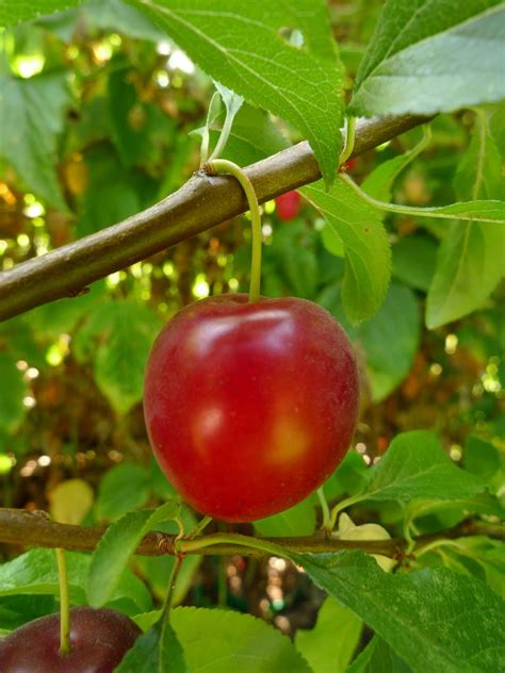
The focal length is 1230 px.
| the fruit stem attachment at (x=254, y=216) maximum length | 19 mm |
